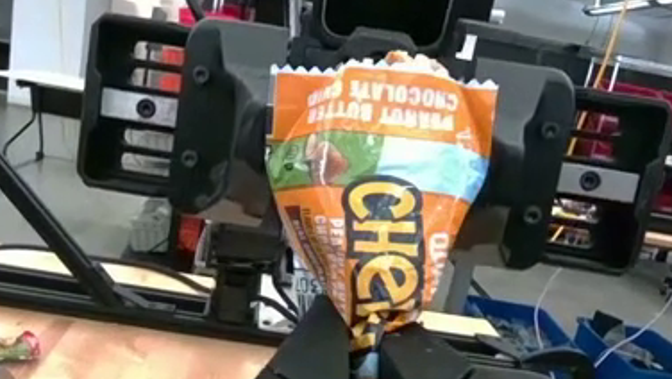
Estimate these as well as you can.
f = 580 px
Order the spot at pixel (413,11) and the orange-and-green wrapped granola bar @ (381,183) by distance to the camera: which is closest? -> The orange-and-green wrapped granola bar @ (381,183).
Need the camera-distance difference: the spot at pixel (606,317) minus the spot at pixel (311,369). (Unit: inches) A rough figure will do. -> 112 inches.
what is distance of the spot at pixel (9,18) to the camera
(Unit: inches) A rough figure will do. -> 187 inches.
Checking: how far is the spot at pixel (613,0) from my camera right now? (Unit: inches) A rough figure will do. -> 193 inches.
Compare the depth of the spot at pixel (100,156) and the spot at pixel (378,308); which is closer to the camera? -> The spot at pixel (378,308).
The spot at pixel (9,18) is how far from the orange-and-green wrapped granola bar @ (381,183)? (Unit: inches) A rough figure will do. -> 220 inches.
